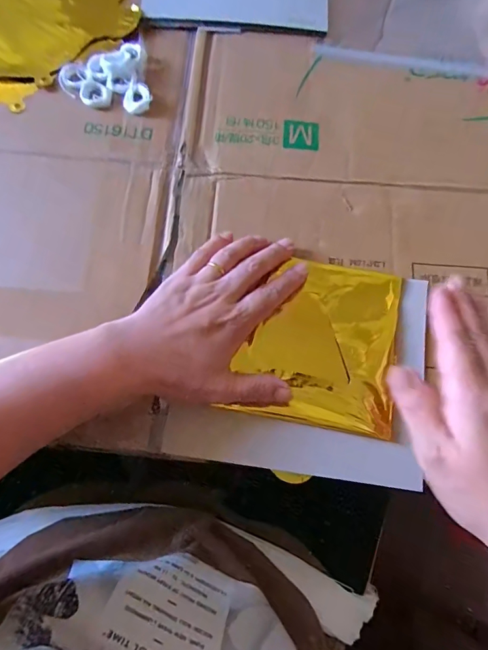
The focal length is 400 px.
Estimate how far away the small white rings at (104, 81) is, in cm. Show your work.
Edges: (57, 76), (144, 76)
Actual size ≈ 8.3 cm
Size in pixels = 144 - 57 = 87 px
Depth = focal length * actual size / size in pixels = 400 * 8.3 / 87 = 38.2 cm
